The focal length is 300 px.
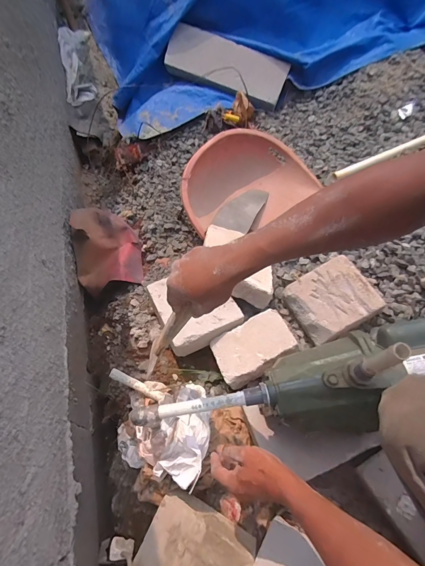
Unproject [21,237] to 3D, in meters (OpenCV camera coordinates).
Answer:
(-0.396, -0.094, 0.629)

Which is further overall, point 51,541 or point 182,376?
point 182,376

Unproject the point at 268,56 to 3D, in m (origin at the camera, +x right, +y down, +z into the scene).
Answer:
(0.231, -0.929, 1.245)

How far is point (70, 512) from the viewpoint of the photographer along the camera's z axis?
1.897ft

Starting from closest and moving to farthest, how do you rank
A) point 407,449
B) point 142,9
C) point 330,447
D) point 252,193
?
point 407,449
point 330,447
point 252,193
point 142,9

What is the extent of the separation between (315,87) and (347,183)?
123.2cm

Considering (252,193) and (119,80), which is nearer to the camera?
(252,193)

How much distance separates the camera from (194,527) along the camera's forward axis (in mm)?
573

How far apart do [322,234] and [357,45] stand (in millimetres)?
1296

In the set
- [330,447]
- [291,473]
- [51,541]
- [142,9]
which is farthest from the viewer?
[142,9]

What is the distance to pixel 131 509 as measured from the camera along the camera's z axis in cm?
70.0

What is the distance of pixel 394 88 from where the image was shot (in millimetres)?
1077

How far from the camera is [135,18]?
138.4cm

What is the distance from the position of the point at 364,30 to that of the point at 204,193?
924mm

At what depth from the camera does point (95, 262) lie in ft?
3.19

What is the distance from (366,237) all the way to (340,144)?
93.5cm

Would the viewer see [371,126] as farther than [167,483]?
Yes

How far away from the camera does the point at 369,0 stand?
116.5 centimetres

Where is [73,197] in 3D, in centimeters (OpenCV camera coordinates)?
(-54.3, -33.6, 118.5)

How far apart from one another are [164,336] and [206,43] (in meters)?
1.30

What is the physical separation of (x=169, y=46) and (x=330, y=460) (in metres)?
1.54

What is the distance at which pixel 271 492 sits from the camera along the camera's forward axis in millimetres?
414

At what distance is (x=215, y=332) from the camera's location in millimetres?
754
